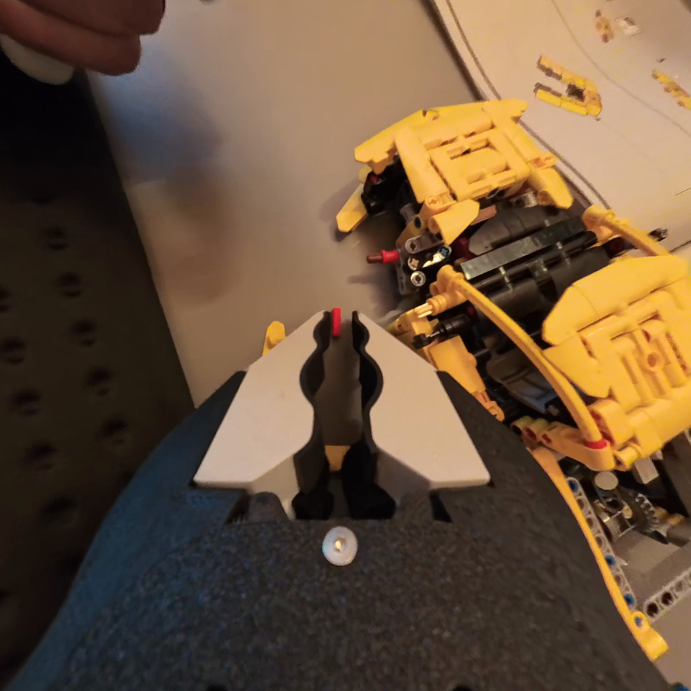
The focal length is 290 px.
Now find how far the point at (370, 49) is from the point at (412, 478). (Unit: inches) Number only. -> 9.5
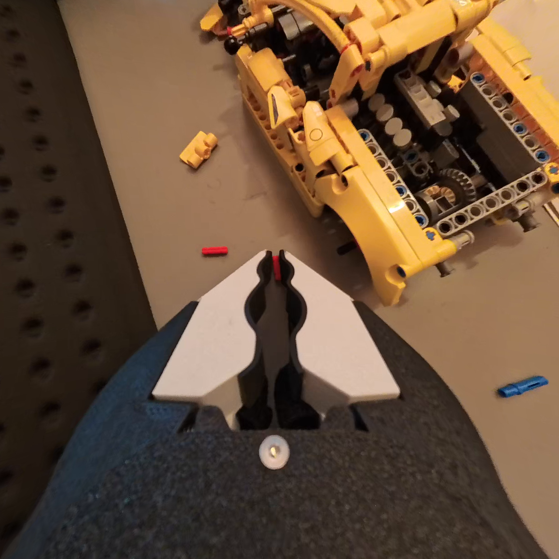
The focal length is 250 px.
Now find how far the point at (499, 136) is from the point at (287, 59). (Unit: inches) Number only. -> 4.5
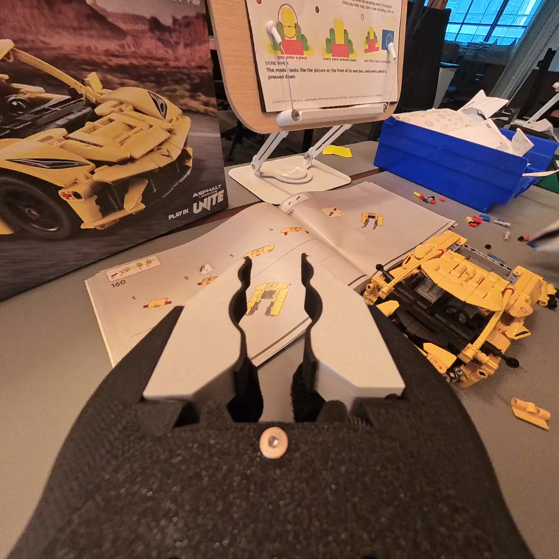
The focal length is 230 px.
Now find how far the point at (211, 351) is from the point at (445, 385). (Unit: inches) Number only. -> 2.7
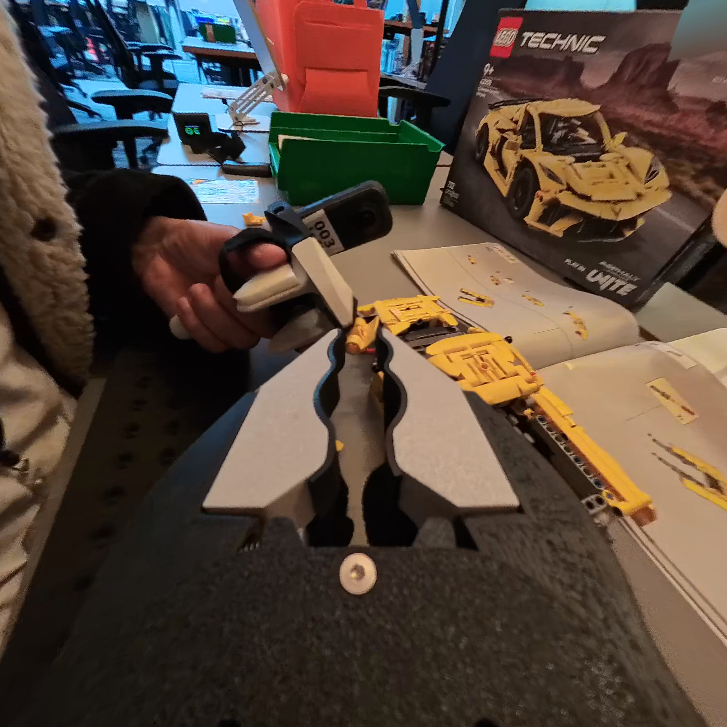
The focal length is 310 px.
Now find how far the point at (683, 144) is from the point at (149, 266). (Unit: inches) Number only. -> 20.8
